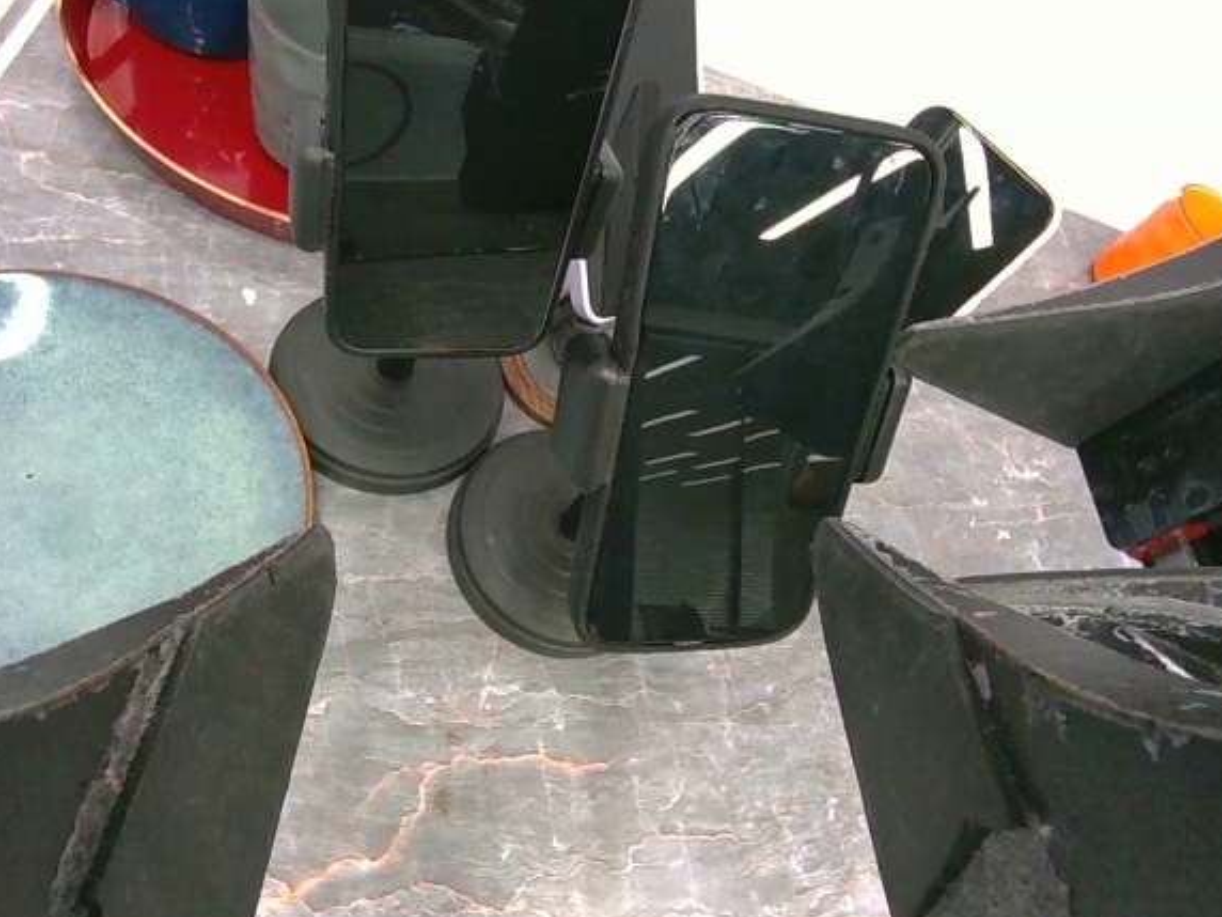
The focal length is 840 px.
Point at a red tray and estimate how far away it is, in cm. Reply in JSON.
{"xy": [178, 105], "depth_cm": 44.7}
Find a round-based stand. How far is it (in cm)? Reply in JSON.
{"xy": [392, 426], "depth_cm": 38.3}
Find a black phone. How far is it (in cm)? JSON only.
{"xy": [477, 78], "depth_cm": 21.1}
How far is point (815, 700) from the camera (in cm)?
41.1
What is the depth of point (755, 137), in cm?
18.4
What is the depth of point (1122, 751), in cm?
6.5
